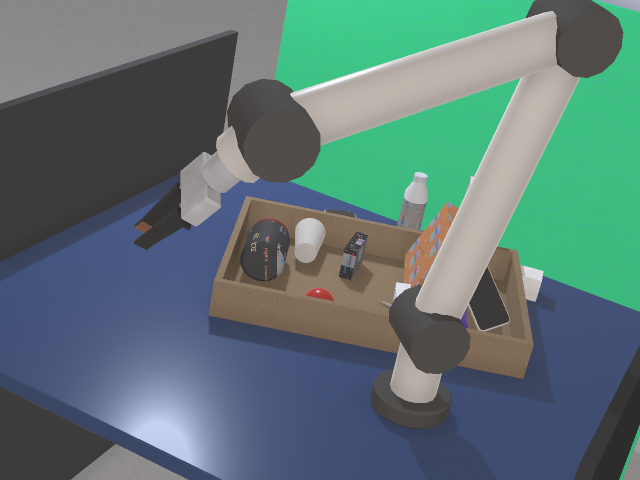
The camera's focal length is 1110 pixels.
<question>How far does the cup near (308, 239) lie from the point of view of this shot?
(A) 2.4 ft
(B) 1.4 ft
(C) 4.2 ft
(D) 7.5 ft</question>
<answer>D</answer>
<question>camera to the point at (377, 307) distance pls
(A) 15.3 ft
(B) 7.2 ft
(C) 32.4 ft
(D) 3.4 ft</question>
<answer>B</answer>
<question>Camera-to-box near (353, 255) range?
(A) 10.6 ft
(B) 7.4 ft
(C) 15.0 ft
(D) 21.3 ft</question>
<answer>B</answer>
